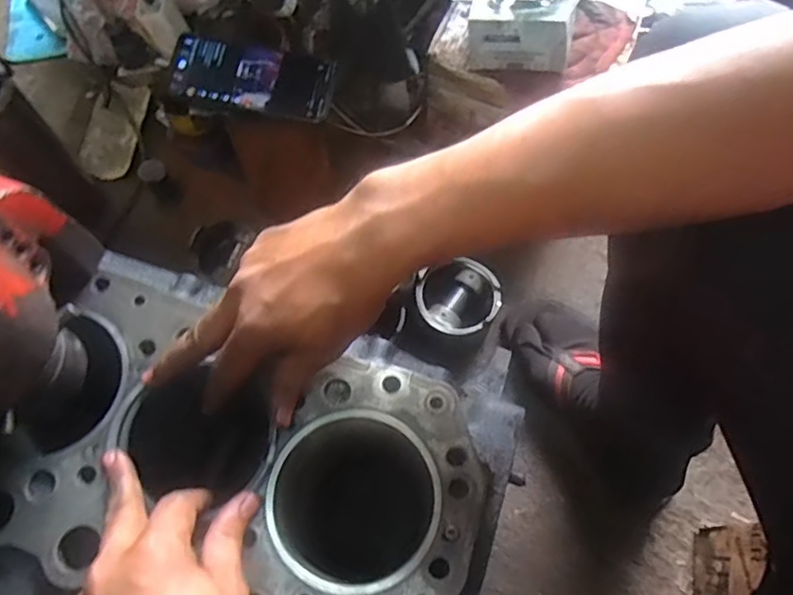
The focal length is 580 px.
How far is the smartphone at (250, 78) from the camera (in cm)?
59.7
